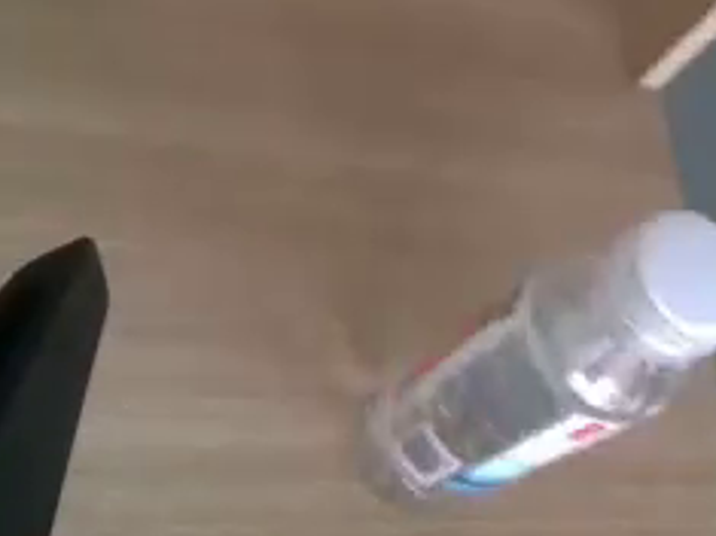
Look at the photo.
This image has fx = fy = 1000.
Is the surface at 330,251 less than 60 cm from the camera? Yep.
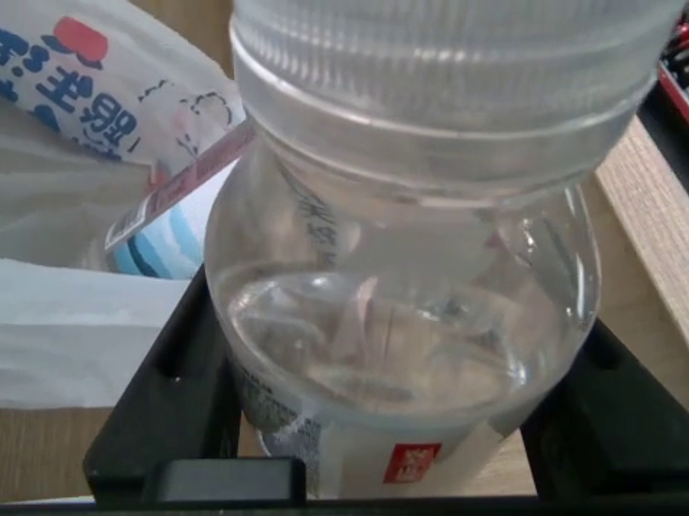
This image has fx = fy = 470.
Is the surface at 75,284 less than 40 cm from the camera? Yep.
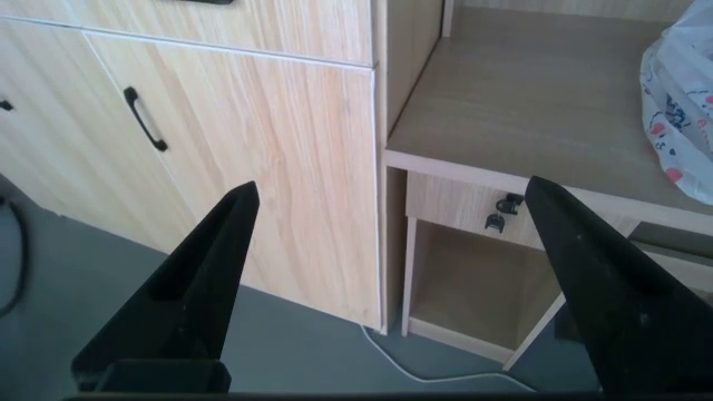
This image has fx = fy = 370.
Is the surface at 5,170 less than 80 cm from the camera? Nope.
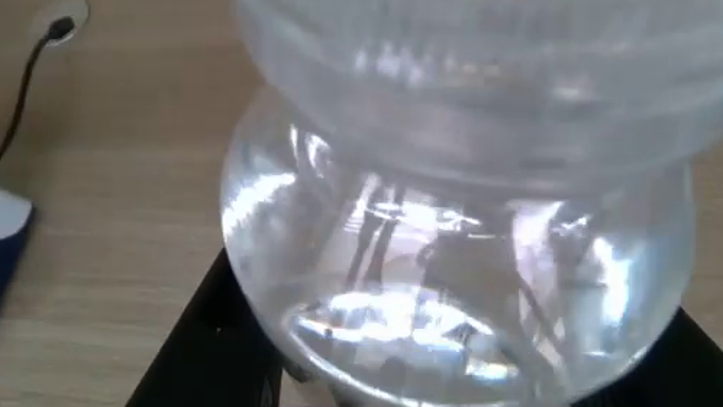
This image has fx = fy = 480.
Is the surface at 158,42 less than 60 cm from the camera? Yep.
